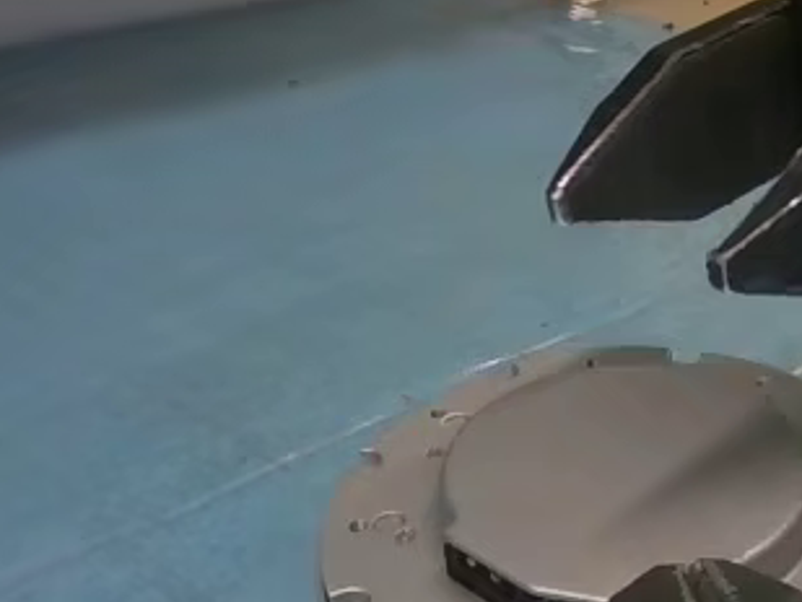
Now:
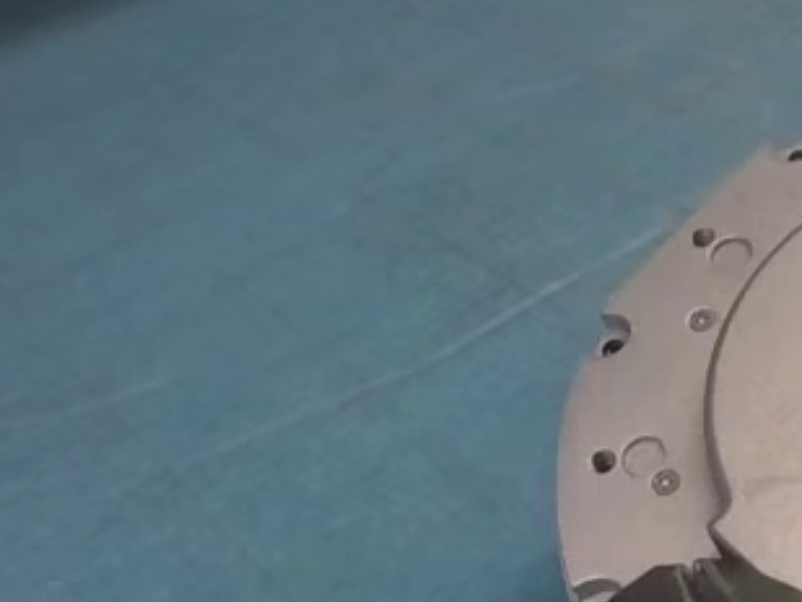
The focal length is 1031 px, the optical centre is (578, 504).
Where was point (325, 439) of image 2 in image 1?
[71, 578]
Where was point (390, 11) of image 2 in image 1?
[166, 222]
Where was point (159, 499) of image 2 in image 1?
out of view
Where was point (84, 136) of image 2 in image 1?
out of view
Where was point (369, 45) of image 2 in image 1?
[143, 249]
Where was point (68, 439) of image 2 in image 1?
out of view
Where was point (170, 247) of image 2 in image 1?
out of view
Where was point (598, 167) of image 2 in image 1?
[338, 361]
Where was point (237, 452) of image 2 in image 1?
out of view
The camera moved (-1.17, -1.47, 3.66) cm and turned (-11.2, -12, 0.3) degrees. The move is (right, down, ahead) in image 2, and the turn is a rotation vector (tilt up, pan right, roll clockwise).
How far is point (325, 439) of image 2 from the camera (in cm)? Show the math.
In image 1: (71, 578)
Lens distortion: small
Corrected for the turn = (71, 578) rotated by (11.2, 12, -0.3) degrees = (316, 379)
Disparity in y = 379 - 439 = -60 px
Pixels from centre = 379 - 504 = -125 px
Depth = (focal length · move down - pixels from centre · move ahead) / disparity = (1031 · (-1.47) - (-125) · 3.66) / (-60) = (-1515.57 - (-457.5)) / (-60) = -1058.07 / (-60) = 17.6 cm
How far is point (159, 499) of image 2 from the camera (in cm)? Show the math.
In image 1: out of view, so can't triangulate
Depth ≈ 17.8 cm
